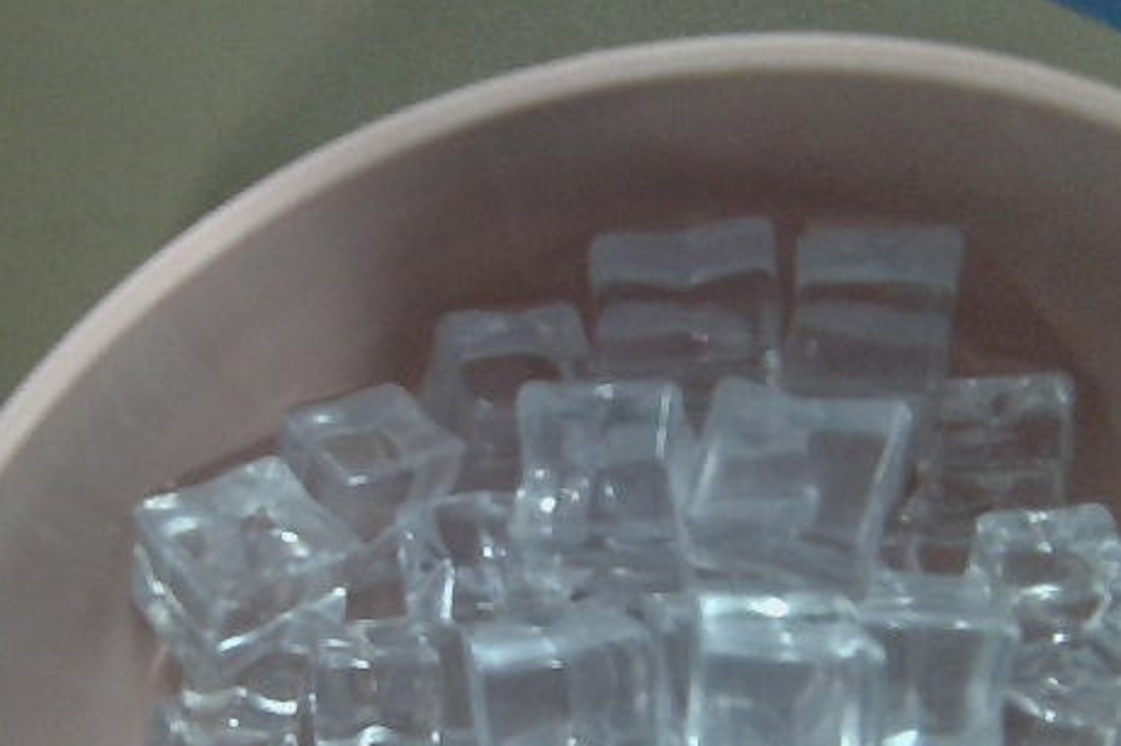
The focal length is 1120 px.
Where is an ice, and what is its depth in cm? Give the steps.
Location: (801, 479)
Edges: (700, 469), (895, 499)
Apparent size = sqrt((895 - 700)^2 + (499 - 469)^2) = 197 px
Real size ≈ 2.5 cm
Distance = focal length * real size / apparent size = 1120 * 2.5 / 197 = 14.2 cm
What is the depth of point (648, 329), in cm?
14.9
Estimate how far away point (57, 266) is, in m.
0.205
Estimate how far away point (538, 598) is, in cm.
15.2
